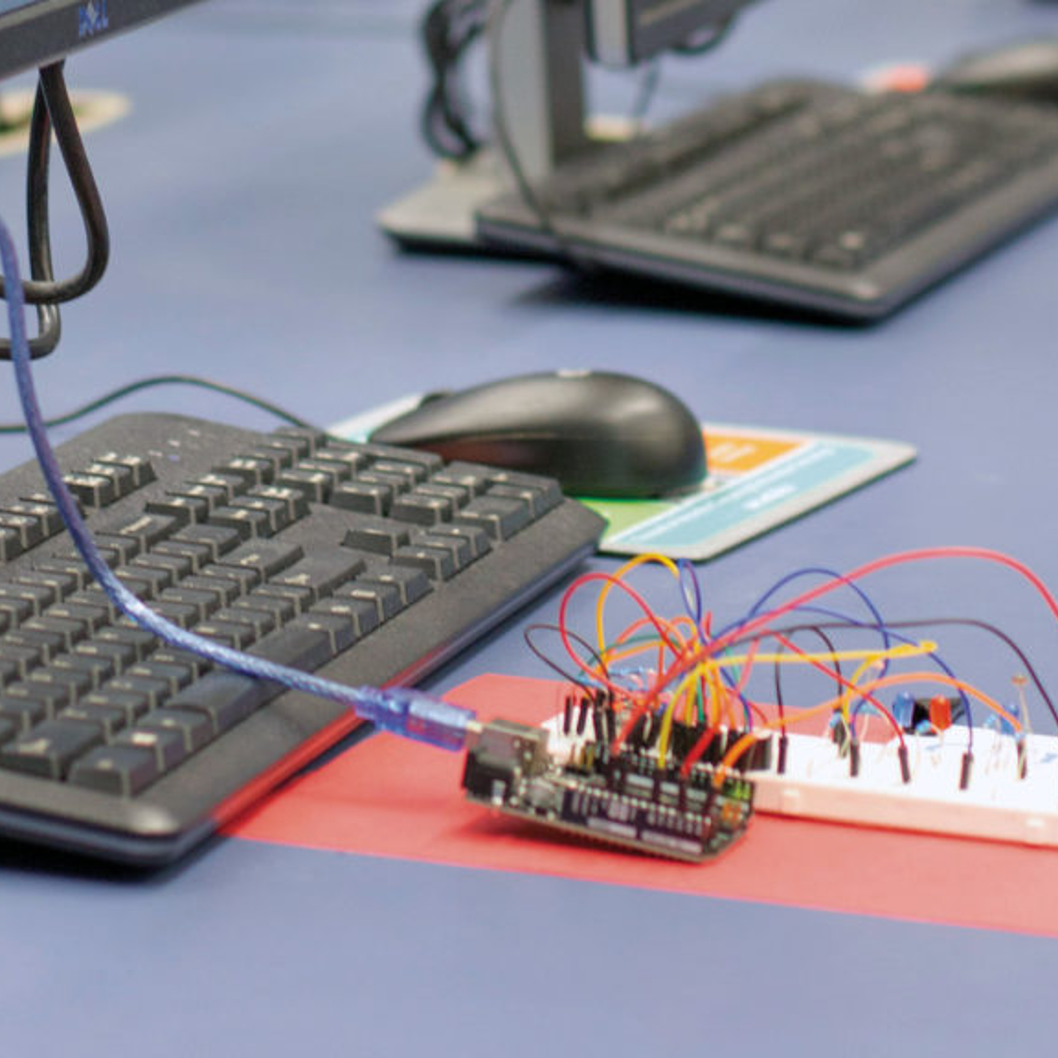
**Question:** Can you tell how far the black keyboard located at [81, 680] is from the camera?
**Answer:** About 0.988 m from the camera.

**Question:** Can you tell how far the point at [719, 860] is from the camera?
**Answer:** About 0.963 m from the camera.

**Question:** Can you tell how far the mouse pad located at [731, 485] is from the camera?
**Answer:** About 1.273 m from the camera.

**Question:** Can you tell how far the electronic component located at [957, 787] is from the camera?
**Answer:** About 0.983 m from the camera.

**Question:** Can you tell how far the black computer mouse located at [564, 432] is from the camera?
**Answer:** About 1.244 m from the camera.

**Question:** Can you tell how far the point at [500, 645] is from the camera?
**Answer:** About 1.123 m from the camera.

